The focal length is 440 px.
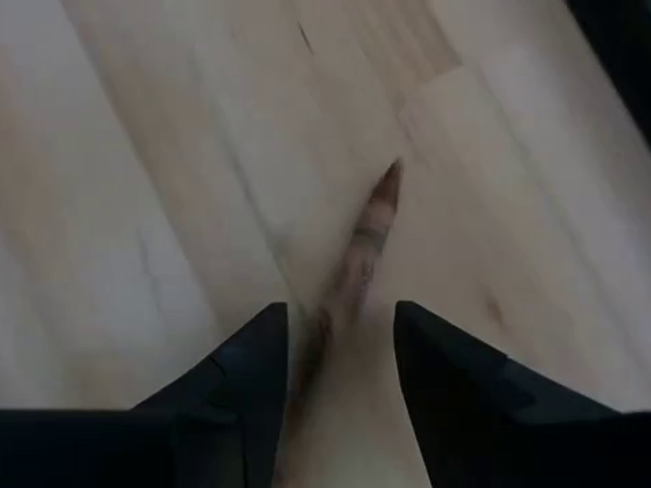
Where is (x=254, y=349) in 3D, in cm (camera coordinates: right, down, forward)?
(-1.3, 1.9, 7.6)

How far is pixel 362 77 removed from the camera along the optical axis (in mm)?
123

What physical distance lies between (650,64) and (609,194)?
0.036m

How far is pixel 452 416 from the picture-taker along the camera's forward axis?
0.074m

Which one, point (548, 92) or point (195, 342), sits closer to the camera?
point (195, 342)

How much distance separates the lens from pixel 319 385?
10.9cm

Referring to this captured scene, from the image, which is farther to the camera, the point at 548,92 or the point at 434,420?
the point at 548,92

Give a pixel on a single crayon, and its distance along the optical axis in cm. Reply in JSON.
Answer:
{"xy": [366, 244], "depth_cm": 11.6}

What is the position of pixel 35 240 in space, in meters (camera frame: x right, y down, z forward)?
(-0.073, -0.001, 0.105)

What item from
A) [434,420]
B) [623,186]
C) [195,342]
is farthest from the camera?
[623,186]

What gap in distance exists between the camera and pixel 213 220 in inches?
4.39

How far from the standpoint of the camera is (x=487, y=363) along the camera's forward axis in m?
0.073

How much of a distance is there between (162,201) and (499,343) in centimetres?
9.6

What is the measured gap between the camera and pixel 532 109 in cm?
12.8

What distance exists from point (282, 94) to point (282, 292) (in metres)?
0.054

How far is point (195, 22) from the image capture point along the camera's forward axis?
0.389ft

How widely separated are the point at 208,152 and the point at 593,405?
97 millimetres

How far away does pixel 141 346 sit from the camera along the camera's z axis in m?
0.105
